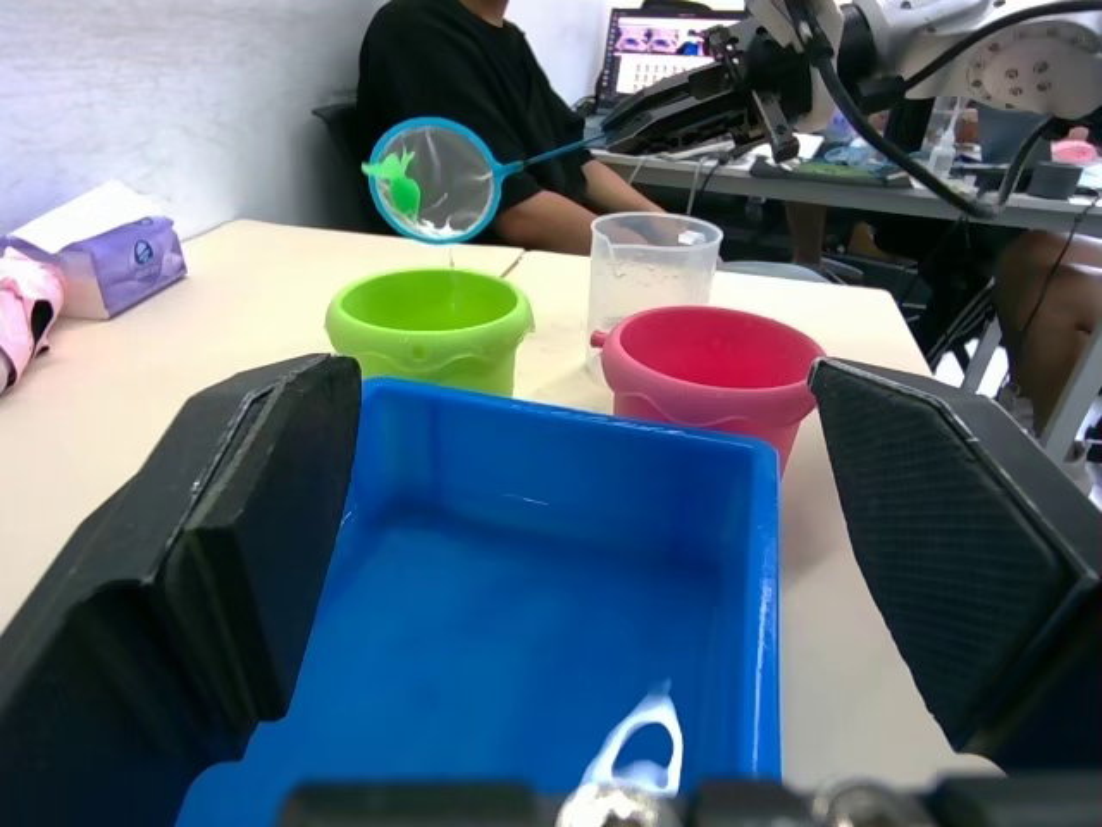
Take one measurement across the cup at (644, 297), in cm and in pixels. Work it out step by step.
True size ~ 7.4 cm
Endpoints: (589, 295), (706, 300)
Size in the image = sqrt((706 - 589)**2 + (300 - 295)**2) = 117 px
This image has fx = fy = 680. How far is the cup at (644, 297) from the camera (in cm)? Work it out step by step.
Distance = focal length * true size / size in the image = 680 * 7.4 / 117 = 43.0 cm
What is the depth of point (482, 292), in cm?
39.7
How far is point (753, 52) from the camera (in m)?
0.326
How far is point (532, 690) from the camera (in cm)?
24.4
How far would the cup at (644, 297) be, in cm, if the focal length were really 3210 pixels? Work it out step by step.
Distance = focal length * true size / size in the image = 3210 * 7.4 / 117 = 203.0 cm
